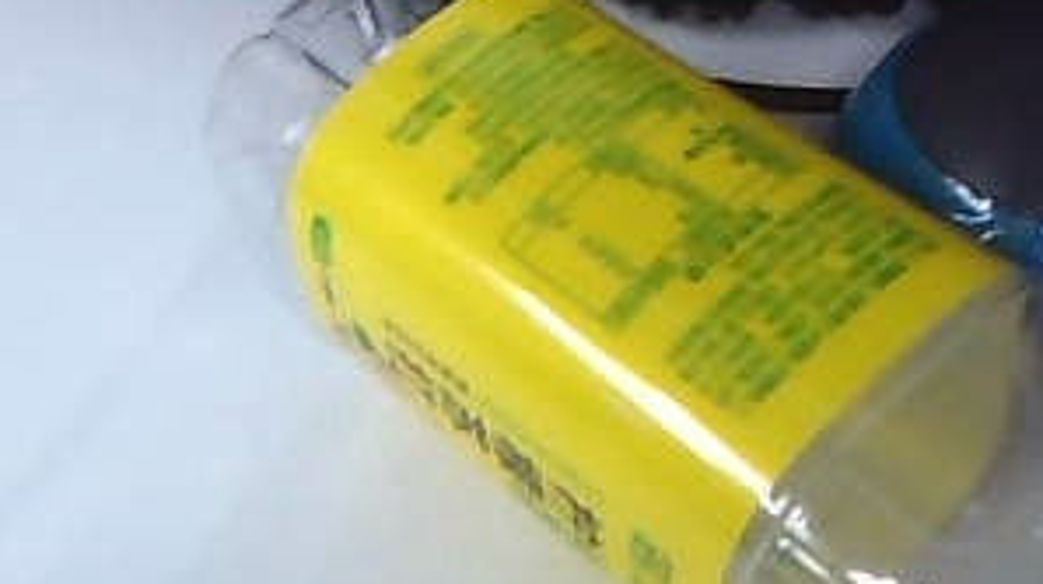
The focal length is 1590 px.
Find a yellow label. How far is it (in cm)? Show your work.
Position in the image: (617, 281)
Edge pixels: (474, 449), (738, 100)
Apparent span = sqrt((738 - 474)^2 + (449 - 100)^2) = 438 px
Real span: about 5.8 cm
Distance from the camera = focal length * real span / apparent span = 1590 * 5.8 / 438 = 21.1 cm
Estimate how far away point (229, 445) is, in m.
0.262
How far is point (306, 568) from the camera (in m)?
0.248
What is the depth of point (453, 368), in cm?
21.4
